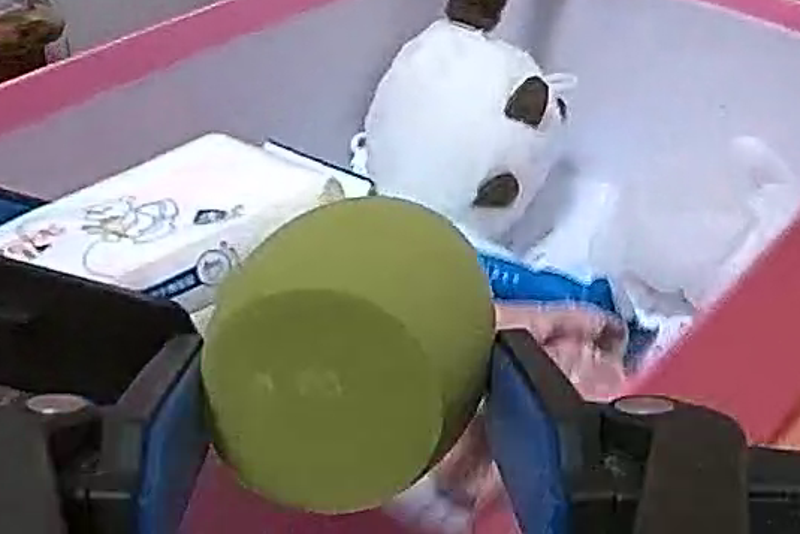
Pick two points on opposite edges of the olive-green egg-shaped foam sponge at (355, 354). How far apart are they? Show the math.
Actual size: about 3.4 cm
Edge pixels: (204, 354), (489, 354)
Apparent size = 489 - 204 = 285 px
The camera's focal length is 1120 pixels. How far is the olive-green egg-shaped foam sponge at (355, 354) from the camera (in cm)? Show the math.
Depth = focal length * actual size / apparent size = 1120 * 3.4 / 285 = 13.4 cm
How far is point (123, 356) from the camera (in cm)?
14.7
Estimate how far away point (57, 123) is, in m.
0.337
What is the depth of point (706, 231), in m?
0.376
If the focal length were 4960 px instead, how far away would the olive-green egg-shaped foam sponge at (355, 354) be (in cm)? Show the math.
Depth = focal length * actual size / apparent size = 4960 * 3.4 / 285 = 59.2 cm
